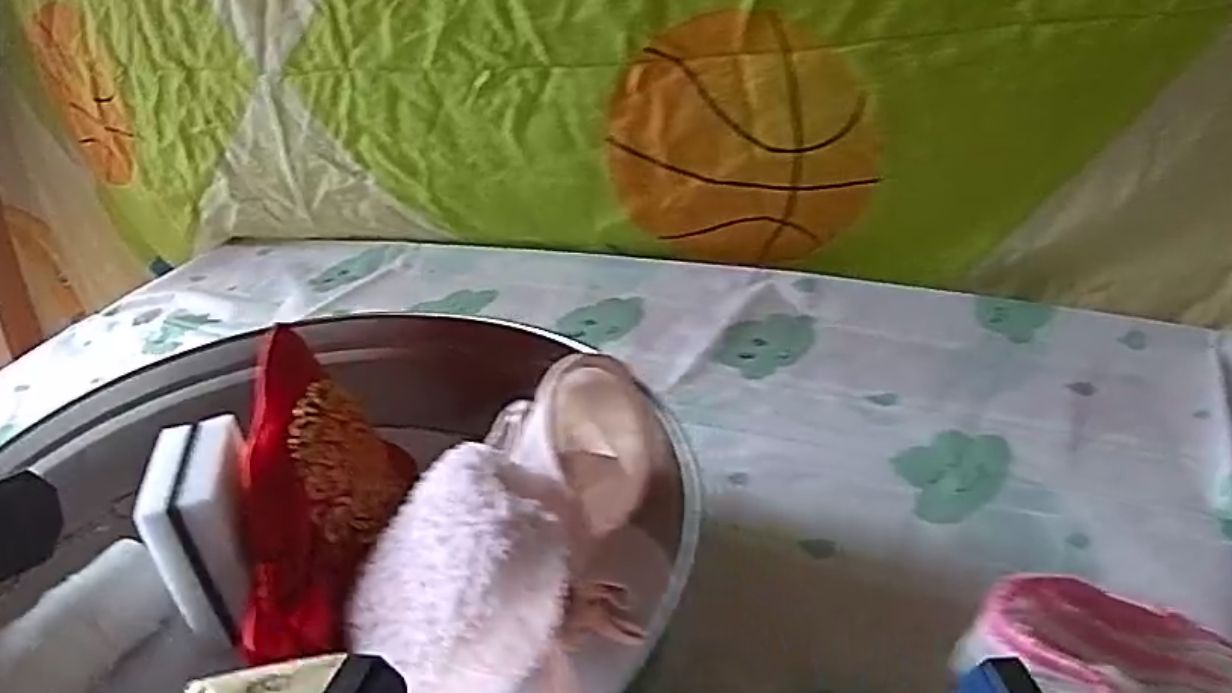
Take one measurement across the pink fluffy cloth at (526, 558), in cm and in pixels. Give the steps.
Real span ≈ 6.4 cm
Edge pixels: (444, 452), (586, 635)
Apparent span = √((586 - 444)² + (635 - 452)²) = 232 px
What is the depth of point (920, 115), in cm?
41.5
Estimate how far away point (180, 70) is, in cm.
56.6
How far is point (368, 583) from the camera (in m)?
0.245
